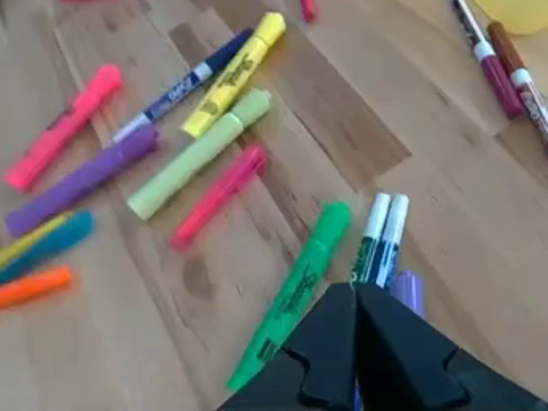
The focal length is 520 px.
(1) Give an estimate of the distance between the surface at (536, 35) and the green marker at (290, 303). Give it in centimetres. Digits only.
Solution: 23.8
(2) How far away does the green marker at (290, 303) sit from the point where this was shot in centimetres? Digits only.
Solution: 27.5
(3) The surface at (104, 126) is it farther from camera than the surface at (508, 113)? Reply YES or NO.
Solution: YES
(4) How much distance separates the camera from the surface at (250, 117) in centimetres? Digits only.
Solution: 35.5
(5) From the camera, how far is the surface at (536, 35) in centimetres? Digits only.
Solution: 32.9
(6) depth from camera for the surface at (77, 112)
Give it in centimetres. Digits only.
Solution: 41.2
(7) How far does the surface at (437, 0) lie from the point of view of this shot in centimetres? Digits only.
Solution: 37.0
